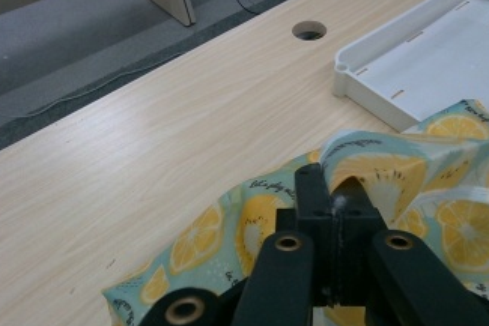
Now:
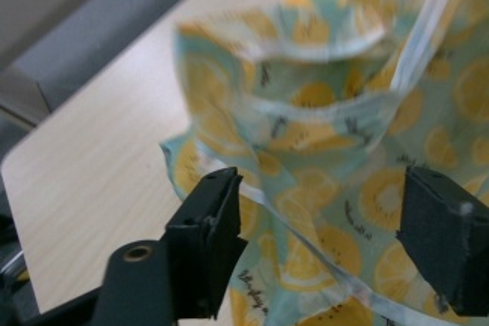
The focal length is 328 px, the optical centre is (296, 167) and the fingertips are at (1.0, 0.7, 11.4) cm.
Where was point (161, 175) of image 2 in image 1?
[87, 310]
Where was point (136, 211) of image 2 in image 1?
out of view
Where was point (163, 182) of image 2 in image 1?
[87, 322]
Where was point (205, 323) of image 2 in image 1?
out of view
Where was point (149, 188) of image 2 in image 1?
out of view
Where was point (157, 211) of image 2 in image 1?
out of view
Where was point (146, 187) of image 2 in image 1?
[64, 323]
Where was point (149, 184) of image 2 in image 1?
[69, 319]
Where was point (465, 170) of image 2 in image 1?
out of view
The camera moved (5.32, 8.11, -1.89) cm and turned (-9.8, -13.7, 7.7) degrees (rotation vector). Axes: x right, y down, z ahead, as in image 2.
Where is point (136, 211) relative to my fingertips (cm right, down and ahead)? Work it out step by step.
In image 1: out of view, so can't triangulate
Depth by eye ≈ 31.8 cm
Right of the camera ≈ -15.7 cm
Down from the camera ≈ 4.3 cm
From the fingertips = (right, down, depth) - fingertips = (-15.7, 4.3, 31.8) - (1.0, 0.7, 11.4) = (-16.7, 3.6, 20.4) cm
Is that point where the fingertips would close? no
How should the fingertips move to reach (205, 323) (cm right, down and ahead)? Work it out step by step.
In image 1: out of view, so can't triangulate
Depth by eye ≈ 24.7 cm
Right of the camera ≈ -6.9 cm
Down from the camera ≈ 11.9 cm
From the fingertips = (right, down, depth) - fingertips = (-6.9, 11.9, 24.7) - (1.0, 0.7, 11.4) = (-7.9, 11.2, 13.3) cm
Is that point where the fingertips would close? no
